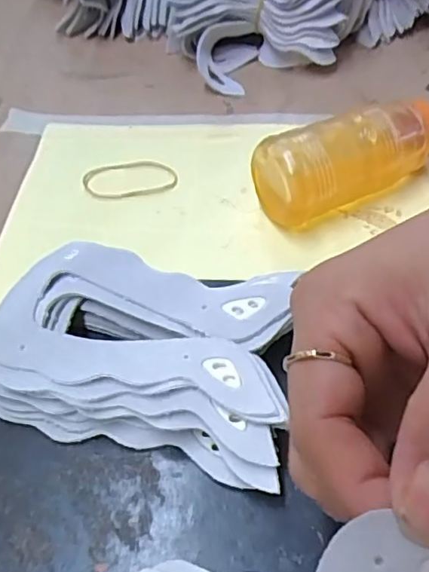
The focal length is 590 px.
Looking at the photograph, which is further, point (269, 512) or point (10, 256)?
point (10, 256)

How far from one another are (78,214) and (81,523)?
0.198 metres

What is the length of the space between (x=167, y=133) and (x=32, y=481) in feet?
0.844

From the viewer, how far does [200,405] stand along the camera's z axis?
0.234m

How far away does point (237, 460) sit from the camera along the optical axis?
228 millimetres

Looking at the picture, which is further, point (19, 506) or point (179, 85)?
point (179, 85)

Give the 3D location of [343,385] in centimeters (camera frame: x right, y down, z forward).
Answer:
(3.2, 2.5, 14.7)

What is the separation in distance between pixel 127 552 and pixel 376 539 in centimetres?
13.3

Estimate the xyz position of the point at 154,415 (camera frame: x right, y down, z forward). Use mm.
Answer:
(-24, 53, 237)

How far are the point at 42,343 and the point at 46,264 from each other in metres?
0.045

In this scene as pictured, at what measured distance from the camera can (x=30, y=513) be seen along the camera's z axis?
9.30 inches

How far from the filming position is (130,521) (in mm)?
232

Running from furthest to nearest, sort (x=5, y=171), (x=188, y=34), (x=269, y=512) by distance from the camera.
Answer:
(x=188, y=34)
(x=5, y=171)
(x=269, y=512)

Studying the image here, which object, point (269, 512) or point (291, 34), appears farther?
point (291, 34)

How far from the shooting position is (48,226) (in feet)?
1.197

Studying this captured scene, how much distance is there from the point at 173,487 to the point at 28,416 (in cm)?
7.0

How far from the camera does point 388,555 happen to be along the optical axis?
11.9 centimetres

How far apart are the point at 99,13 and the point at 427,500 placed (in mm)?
464

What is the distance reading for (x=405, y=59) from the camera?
0.452 metres

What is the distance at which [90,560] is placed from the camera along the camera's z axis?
0.733 ft

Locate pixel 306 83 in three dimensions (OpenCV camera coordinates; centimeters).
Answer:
(6.7, -14.7, 44.3)

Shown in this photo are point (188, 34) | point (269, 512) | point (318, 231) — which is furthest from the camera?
point (188, 34)

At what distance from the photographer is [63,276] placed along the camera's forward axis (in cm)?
27.6
